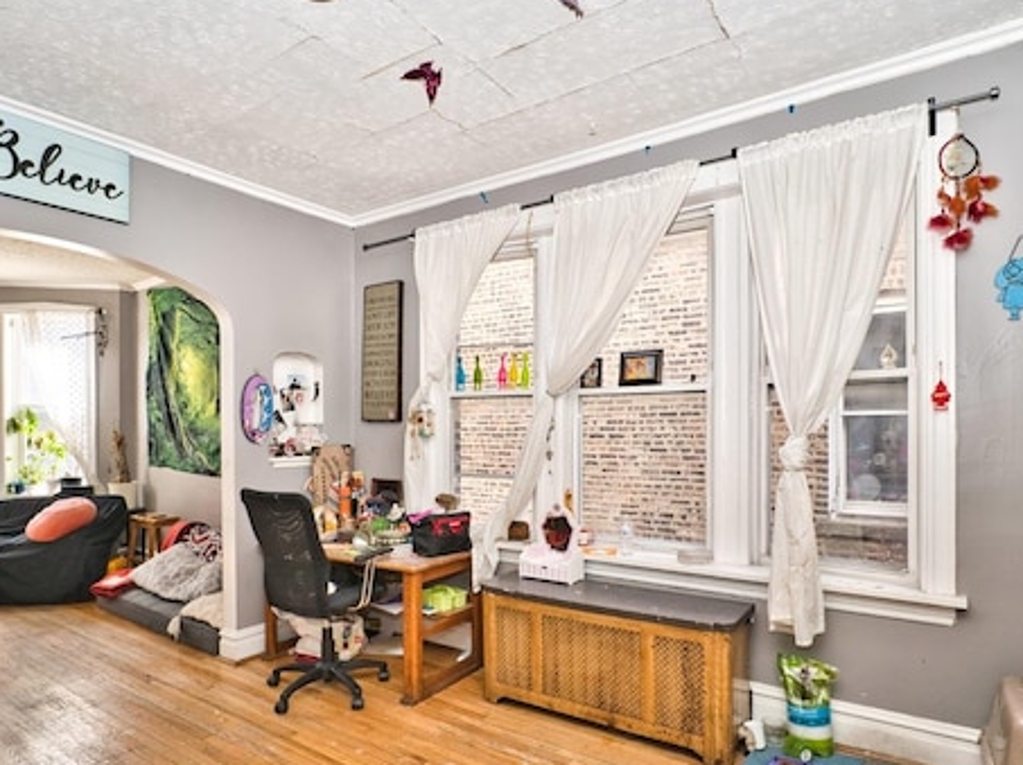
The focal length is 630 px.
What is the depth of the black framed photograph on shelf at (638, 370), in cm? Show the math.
Endpoints: (618, 366), (663, 366)
Physical size ≈ 23.7 cm
Size in the image = 663 - 618 = 45 px
Distance = focal length * physical size / size in the image = 630 * 23.7 / 45 = 331.8 cm
